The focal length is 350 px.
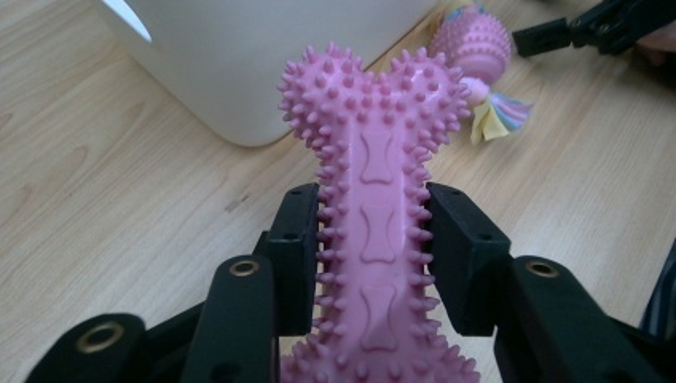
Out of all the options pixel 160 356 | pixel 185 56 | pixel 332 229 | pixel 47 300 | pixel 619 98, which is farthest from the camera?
pixel 619 98

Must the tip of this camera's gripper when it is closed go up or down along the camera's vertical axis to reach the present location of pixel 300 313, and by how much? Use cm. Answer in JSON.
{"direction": "down", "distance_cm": 1.9}

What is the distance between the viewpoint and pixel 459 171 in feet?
0.830

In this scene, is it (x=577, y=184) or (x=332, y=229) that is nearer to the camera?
(x=332, y=229)

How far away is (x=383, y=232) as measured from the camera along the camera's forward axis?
3.20 inches

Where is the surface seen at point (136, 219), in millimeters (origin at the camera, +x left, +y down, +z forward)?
(134, 18, 228)

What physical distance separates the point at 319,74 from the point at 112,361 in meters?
0.075

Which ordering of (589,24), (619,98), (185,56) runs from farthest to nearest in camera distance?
(619,98), (589,24), (185,56)

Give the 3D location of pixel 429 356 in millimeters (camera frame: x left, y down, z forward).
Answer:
(-19, 34, 72)

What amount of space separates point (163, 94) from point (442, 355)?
0.889 ft

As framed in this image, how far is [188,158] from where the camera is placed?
246 millimetres

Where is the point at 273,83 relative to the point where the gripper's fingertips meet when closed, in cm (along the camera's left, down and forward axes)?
(4.5, -6.7, 7.8)

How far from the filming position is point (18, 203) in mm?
227

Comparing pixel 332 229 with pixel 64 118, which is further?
pixel 64 118

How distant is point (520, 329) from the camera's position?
0.214 ft

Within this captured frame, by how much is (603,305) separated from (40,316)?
1.139 ft

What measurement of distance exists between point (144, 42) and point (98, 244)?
129mm

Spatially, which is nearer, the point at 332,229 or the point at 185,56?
the point at 332,229

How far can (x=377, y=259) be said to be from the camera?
3.11 inches

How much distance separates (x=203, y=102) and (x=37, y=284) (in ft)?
0.493

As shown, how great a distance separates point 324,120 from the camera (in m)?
0.092

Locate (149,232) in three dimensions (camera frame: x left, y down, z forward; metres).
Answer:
(0.124, 0.026, 0.225)

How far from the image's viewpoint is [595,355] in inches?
1.88

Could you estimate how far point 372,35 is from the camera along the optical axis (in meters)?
0.246

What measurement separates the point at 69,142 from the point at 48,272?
0.303 ft

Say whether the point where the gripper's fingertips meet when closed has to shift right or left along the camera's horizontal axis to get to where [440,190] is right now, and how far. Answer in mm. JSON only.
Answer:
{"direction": "right", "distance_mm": 19}

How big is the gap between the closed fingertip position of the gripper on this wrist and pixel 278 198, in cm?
13.5
